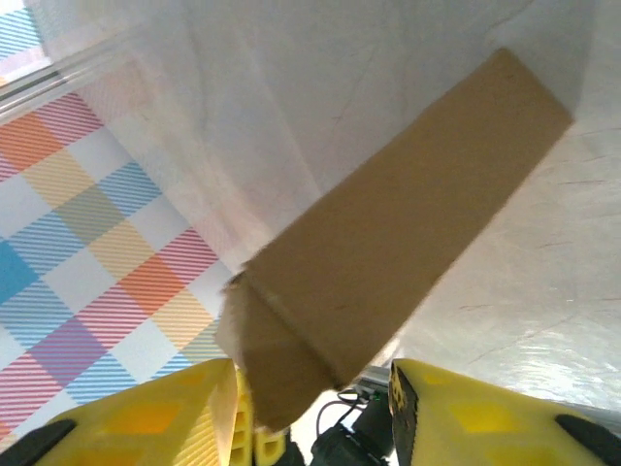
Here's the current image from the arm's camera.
Input: Ignore everything else; how wide is the box located at (313, 306) (centimetres)? Round it. Return JSON.
Output: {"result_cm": 4}
Input: Please tell me the depth of the box located at (313, 306) as seen from the camera. In centimetres, please. Round it. Return JSON.
Output: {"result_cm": 10}
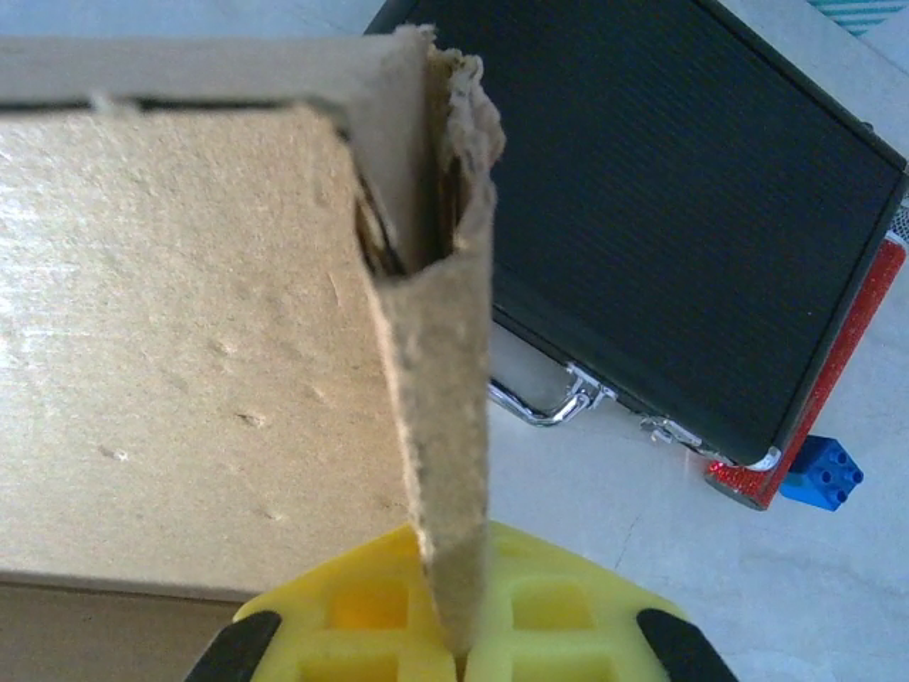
Input: Ignore everything else; how wide is the blue brick located at (821, 479) (centimetres)? Round it. Return JSON.
Output: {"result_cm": 4}
Input: Please tell me the depth of the black case located at (696, 205) as seen from the camera. In centimetres, please. Round it. Return JSON.
Output: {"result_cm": 29}
